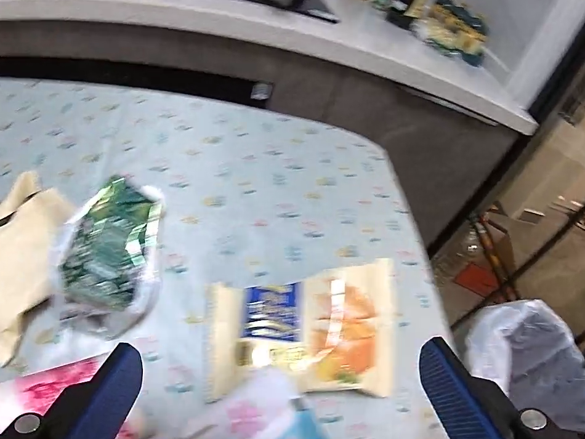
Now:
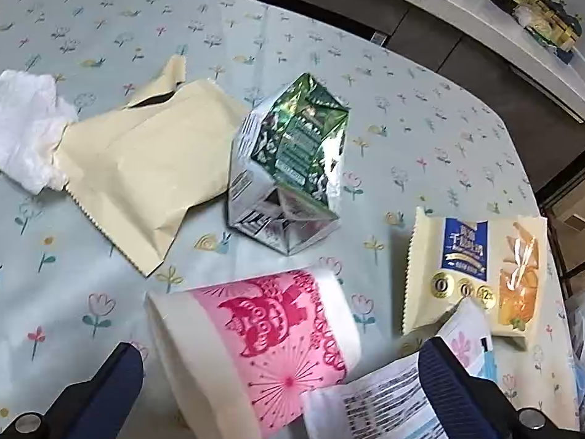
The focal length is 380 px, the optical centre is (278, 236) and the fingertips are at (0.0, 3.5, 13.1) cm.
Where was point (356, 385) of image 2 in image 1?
out of view
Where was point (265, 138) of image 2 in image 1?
[79, 243]
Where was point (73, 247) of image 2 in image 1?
out of view
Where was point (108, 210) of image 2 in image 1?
out of view
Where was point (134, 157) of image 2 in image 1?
out of view
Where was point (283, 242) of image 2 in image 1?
[108, 329]
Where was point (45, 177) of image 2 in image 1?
out of view
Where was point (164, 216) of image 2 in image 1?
[8, 320]
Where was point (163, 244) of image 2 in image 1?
[11, 342]
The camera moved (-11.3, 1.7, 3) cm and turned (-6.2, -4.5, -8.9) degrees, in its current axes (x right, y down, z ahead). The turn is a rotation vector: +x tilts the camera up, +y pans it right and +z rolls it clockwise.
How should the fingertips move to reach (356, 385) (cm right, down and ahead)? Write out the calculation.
In image 1: out of view, so can't triangulate
Estimated depth ≈ 15.4 cm
Right of the camera ≈ 3.4 cm
Down from the camera ≈ 6.5 cm
Offset = (right, down, depth) - fingertips = (3.4, 6.5, 15.4) - (0.0, 3.5, 13.1) = (3.4, 3.0, 2.3) cm
Would closing now pinch that exact spot? no
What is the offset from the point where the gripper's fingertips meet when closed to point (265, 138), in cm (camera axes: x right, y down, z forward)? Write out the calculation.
In image 1: (79, 243)
Lens distortion: too large to triangulate
Estimated depth ≈ 22.5 cm
Right of the camera = (x - centre x) · depth / focal length = (265 - 278) · 22.5 / 380 = -0.8 cm
Down from the camera = (y - centre y) · depth / focal length = (138 - 236) · 22.5 / 380 = -5.8 cm
Offset = (right, down, depth) - fingertips = (-0.8, -5.8, 22.5) - (0.0, 3.5, 13.1) = (-0.8, -9.3, 9.4) cm
Would closing now pinch that exact spot? no
